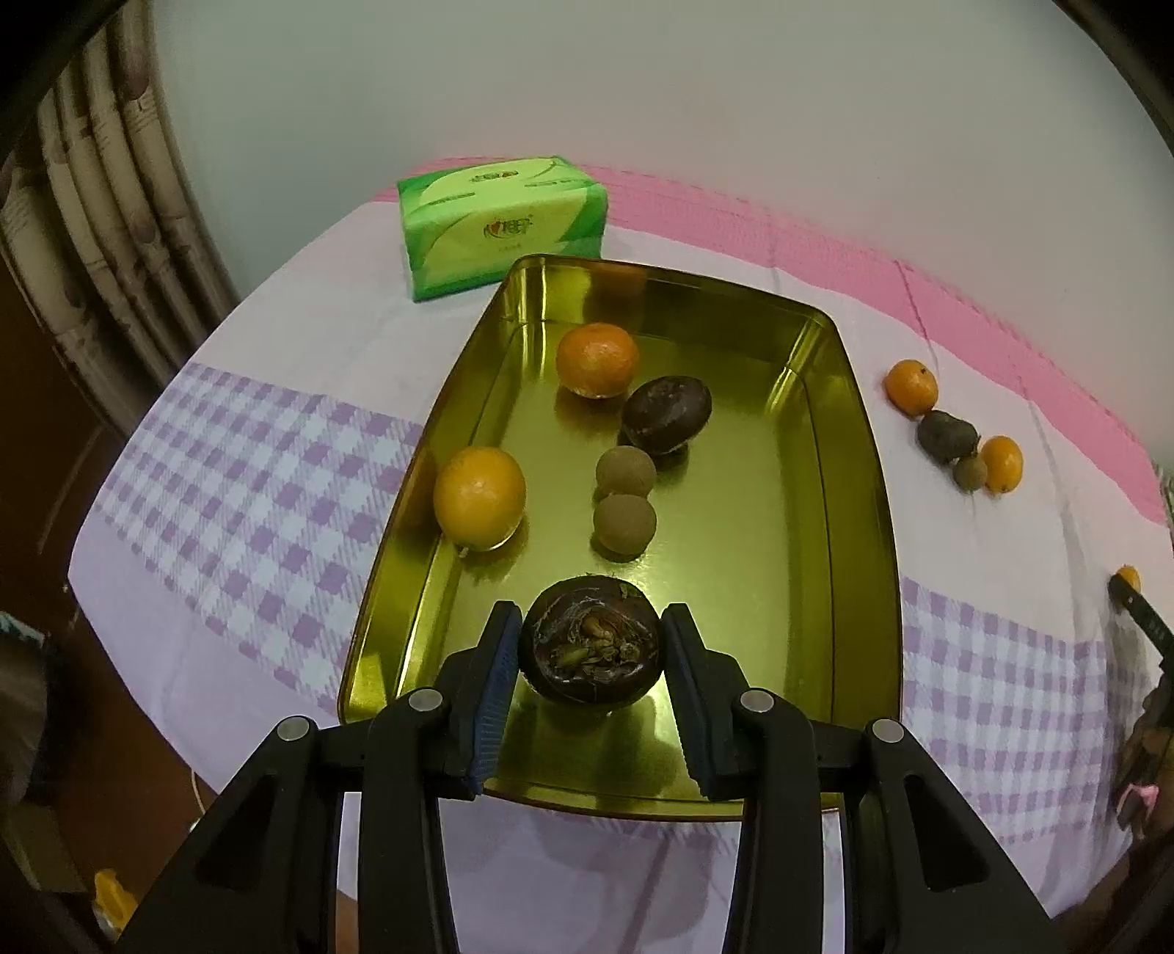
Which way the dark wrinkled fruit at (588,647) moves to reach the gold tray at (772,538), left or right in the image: right.
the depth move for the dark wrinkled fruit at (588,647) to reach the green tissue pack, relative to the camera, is farther
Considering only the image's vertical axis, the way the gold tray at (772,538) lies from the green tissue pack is down.
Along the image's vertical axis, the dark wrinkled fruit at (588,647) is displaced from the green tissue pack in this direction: down.
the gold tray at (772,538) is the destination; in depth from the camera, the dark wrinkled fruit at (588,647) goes farther
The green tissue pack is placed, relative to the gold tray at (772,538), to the left in this shot.
